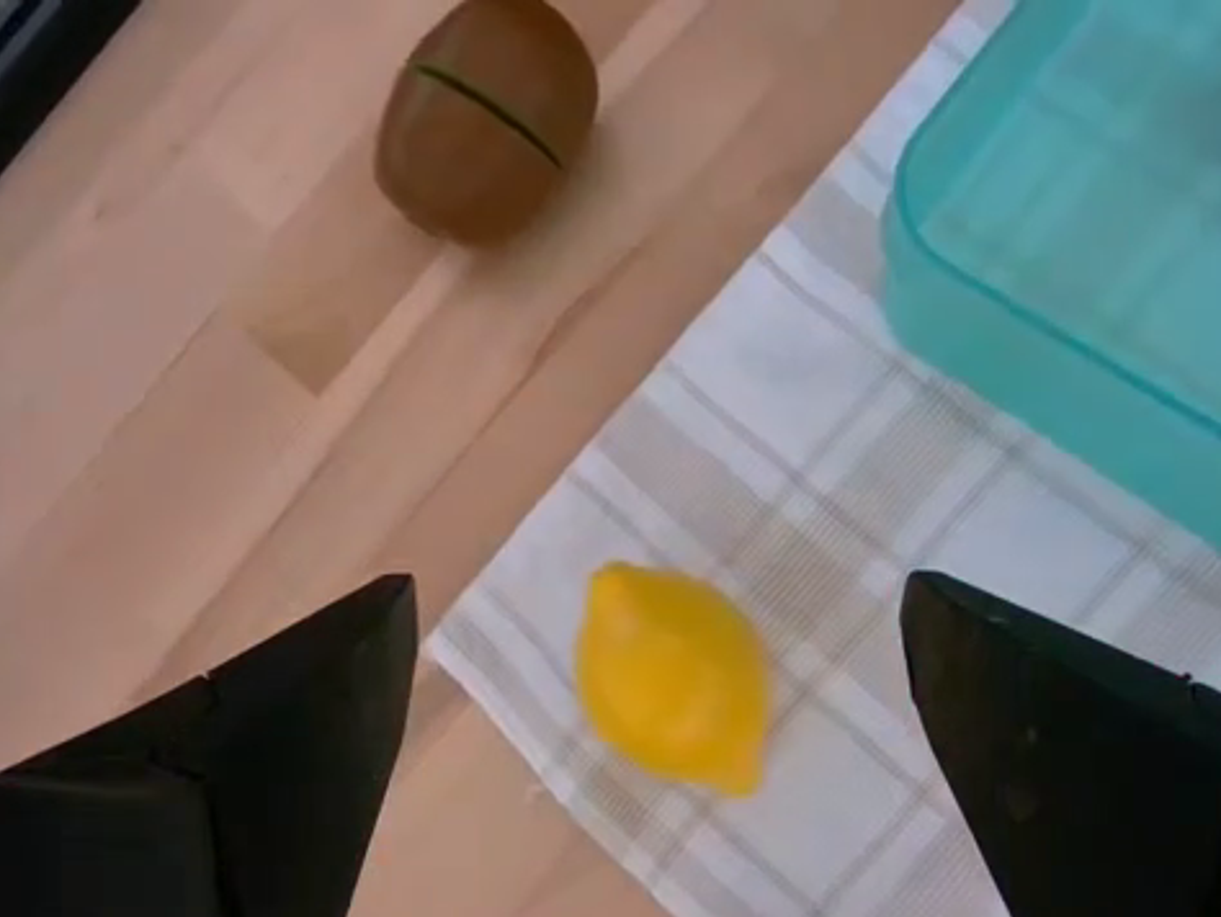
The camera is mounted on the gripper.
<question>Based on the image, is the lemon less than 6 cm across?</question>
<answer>Yes</answer>
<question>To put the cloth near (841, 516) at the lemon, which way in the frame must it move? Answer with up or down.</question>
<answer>down</answer>
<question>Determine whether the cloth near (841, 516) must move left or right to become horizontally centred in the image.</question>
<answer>left</answer>
